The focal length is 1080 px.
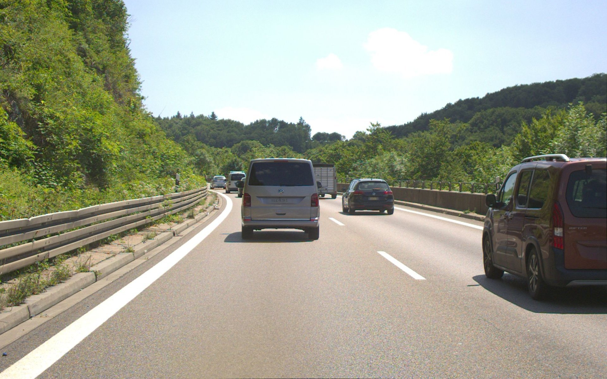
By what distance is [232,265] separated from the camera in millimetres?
18277

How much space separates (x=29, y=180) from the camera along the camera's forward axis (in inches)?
971

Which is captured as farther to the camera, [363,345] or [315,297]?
[315,297]

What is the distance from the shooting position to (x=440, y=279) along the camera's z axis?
16.1m

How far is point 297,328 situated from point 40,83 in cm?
1976

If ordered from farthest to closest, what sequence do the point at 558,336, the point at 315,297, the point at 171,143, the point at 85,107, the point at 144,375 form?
the point at 171,143 → the point at 85,107 → the point at 315,297 → the point at 558,336 → the point at 144,375

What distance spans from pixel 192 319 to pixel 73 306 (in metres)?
1.83

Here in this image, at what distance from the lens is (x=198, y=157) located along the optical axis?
75.5 metres

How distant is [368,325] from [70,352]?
127 inches

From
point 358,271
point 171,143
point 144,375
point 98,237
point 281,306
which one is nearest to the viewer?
point 144,375

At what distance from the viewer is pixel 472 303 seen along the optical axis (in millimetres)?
13329

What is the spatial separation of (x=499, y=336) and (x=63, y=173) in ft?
64.8

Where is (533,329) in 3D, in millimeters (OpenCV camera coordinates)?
(2341, 1447, 10951)

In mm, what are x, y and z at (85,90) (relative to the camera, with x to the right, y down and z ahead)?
(-7136, -3146, 35840)

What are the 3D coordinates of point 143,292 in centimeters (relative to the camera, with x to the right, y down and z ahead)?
(-205, 138, 1404)

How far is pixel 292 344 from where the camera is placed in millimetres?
9720

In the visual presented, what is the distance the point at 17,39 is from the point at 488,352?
21650 mm

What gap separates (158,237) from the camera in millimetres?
23412

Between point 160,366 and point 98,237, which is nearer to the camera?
point 160,366

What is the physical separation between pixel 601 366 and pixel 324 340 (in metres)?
2.51

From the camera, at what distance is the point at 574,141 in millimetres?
48761

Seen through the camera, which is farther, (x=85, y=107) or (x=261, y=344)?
(x=85, y=107)

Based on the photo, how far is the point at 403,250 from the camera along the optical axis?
2224 centimetres
